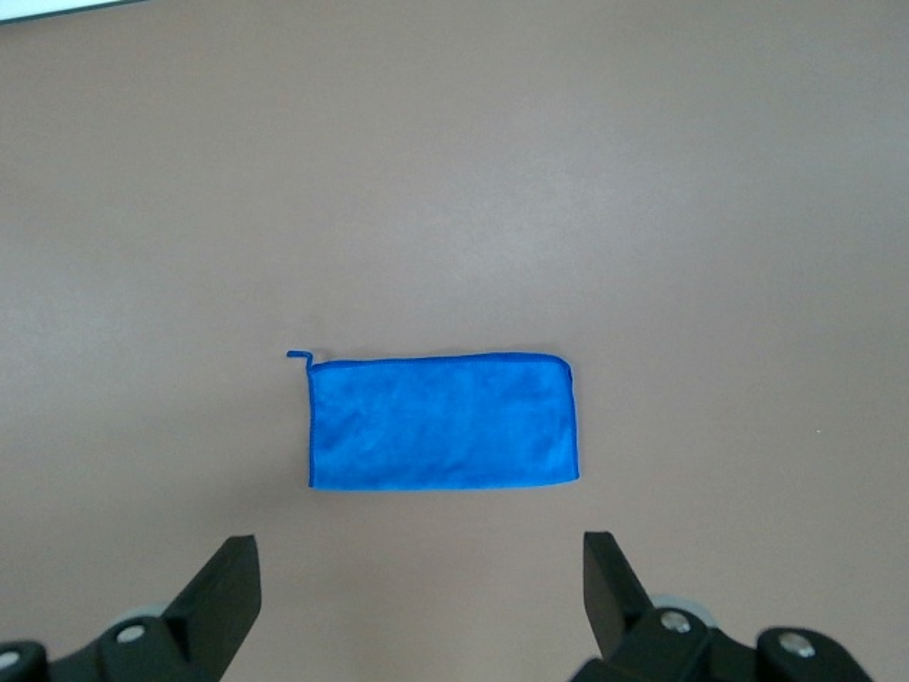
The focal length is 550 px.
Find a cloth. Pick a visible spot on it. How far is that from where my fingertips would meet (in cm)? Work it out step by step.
Where the fingertips would meet: at (421, 543), depth ≈ 16.4 cm
Cloth: at (462, 422), depth ≈ 61.4 cm
Ahead = object depth - fingertip depth = 61.4 - 16.4 = 45.0 cm
Right of the fingertips ≈ 1.5 cm
Down from the fingertips ≈ 2.9 cm
Distance = √(ahead² + right² + down²) = √(45.0² + 1.5² + 2.9²) = 45.1 cm
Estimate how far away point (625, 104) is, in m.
0.587
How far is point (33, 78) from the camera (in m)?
0.579
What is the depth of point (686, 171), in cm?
59.4
